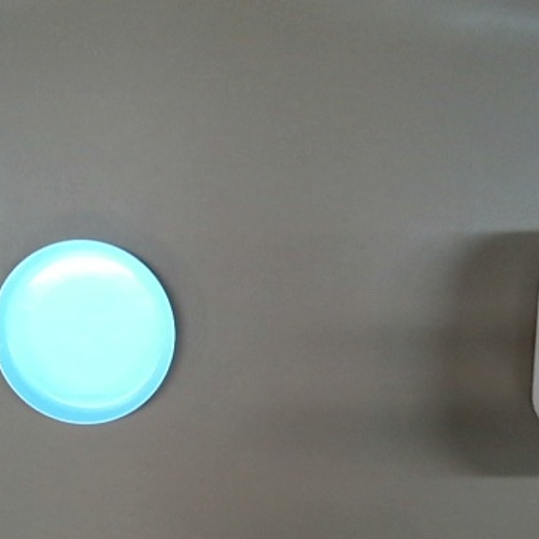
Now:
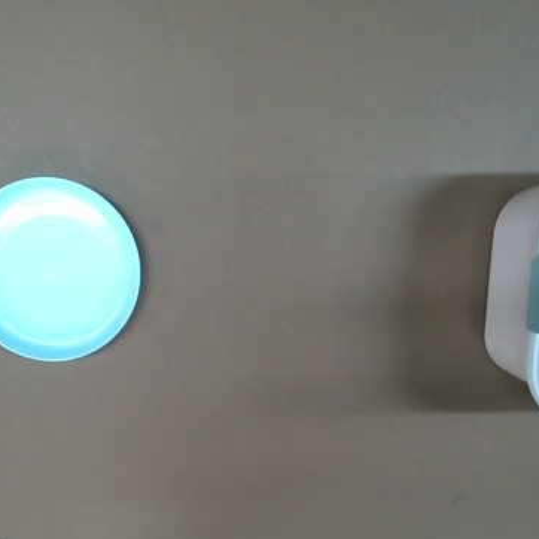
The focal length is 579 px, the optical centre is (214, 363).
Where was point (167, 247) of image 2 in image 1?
[202, 308]
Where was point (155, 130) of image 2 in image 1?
[190, 192]
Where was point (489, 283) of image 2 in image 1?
[535, 343]
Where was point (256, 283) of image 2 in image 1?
[293, 344]
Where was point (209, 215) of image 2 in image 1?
[244, 275]
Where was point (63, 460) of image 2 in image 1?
[93, 525]
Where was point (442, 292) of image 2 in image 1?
[487, 352]
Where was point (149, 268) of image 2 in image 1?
[184, 328]
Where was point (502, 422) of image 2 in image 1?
out of view
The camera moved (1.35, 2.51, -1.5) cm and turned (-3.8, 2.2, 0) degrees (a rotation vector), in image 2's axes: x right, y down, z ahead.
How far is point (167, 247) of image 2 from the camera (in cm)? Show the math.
Match in image 1: (202, 308)
Lens distortion: small
Without the rotation = (202, 308) rotated by (3.8, -2.2, 0) degrees = (180, 269)
Shift in y = 269 - 247 = 22 px
Pixels from centre = 269 - 363 = -94 px
Depth = (focal length · move down - pixels from centre · move ahead) / shift = (579 · 2.51 - (-94) · (-1.5)) / 22 = (1453.29 - 141) / 22 = 1312.29 / 22 = 59.6 cm
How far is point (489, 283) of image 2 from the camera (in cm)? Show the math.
Match in image 1: (535, 343)
Lens distortion: small
Without the rotation = (535, 343) rotated by (3.8, -2.2, 0) degrees = (508, 305)
Shift in y = 305 - 283 = 22 px
Pixels from centre = 305 - 363 = -58 px
Depth = (focal length · move down - pixels from centre · move ahead) / shift = (579 · 2.51 - (-58) · (-1.5)) / 22 = (1453.29 - 87) / 22 = 1366.29 / 22 = 62.1 cm
